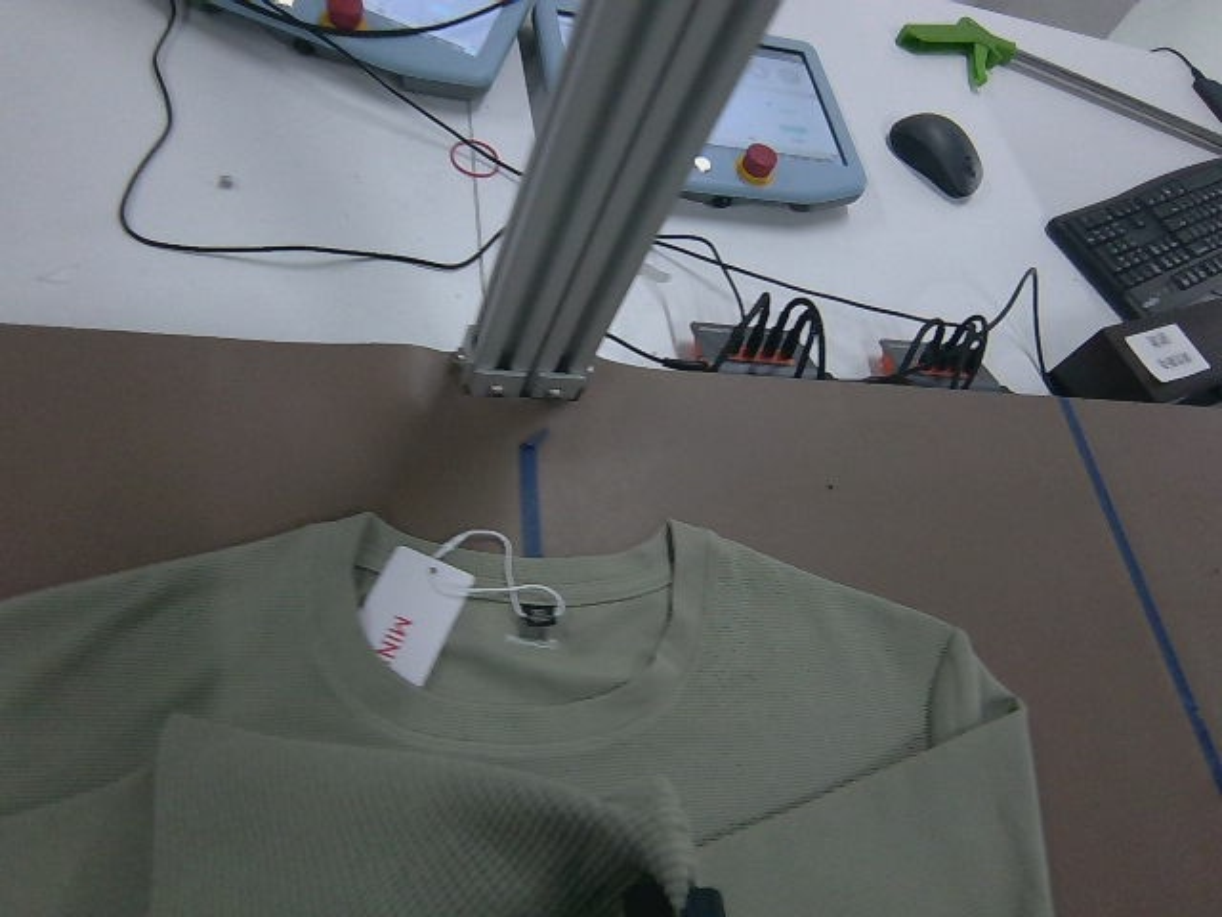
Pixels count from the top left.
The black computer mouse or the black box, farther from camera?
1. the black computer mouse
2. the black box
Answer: 1
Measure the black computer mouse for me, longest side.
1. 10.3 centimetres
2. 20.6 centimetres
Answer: 1
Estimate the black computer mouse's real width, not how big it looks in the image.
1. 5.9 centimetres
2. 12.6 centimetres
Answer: 1
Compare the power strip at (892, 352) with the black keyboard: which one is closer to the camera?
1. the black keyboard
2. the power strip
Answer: 2
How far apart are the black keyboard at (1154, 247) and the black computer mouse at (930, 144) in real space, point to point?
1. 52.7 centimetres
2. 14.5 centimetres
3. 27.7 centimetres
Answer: 3
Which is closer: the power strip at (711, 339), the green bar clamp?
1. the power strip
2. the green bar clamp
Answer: 1
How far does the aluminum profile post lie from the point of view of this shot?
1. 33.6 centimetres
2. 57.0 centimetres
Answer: 1
